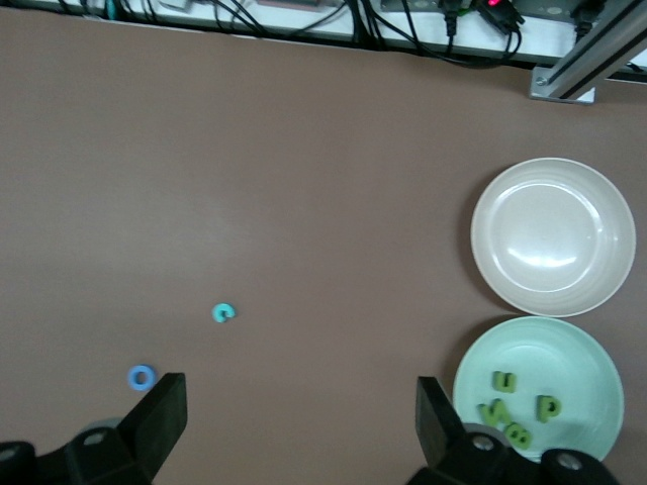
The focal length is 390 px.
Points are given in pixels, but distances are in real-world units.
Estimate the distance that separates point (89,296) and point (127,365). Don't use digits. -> ten centimetres
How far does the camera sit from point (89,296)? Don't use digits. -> fifty-two centimetres
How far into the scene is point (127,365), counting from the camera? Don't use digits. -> fifty-one centimetres
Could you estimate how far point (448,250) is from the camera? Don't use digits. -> fifty-one centimetres
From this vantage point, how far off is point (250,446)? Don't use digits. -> forty-nine centimetres
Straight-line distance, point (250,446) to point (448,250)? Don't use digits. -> thirty-six centimetres
